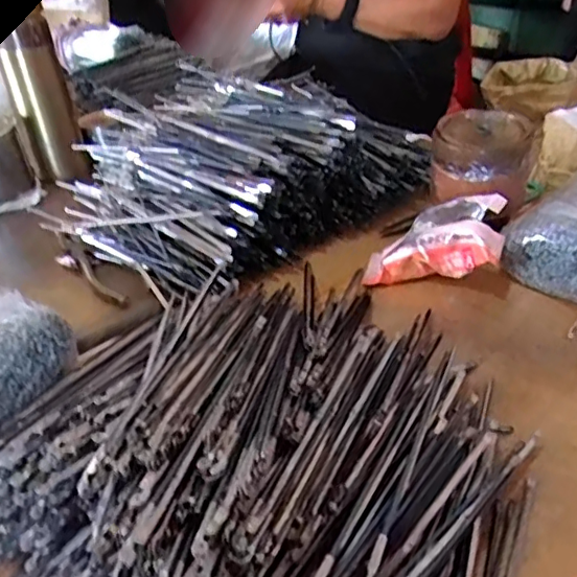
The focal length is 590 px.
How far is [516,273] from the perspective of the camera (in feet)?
1.663

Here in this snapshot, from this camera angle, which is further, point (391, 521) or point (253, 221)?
point (253, 221)

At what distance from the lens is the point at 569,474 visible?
360mm

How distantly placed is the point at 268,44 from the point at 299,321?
4.216 ft

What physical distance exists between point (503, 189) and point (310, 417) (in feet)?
0.984

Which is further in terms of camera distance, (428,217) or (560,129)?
(560,129)

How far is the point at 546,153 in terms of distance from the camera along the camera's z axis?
0.631 m

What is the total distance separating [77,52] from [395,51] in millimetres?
619

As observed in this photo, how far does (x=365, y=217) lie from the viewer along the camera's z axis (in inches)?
23.41

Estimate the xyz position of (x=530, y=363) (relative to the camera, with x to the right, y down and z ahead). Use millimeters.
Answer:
(180, 56, 437)

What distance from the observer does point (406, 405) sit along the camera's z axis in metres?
0.372

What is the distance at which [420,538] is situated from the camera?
314 millimetres

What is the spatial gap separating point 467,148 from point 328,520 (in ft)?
1.127

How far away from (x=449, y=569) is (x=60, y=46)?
1194 millimetres

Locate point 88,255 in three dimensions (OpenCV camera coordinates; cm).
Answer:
(-20.3, -3.3, 59.5)

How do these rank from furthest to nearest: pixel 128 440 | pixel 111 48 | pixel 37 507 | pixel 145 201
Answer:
pixel 111 48 → pixel 145 201 → pixel 37 507 → pixel 128 440

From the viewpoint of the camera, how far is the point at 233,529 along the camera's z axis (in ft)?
0.872

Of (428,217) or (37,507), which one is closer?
(37,507)

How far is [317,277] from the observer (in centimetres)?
54.9

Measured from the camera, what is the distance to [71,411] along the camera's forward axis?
1.169ft

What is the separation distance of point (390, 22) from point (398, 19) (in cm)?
1.7

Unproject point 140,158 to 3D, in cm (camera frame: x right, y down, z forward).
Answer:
(-15.0, -13.2, 59.7)

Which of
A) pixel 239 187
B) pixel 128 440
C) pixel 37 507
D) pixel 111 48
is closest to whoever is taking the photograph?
pixel 128 440
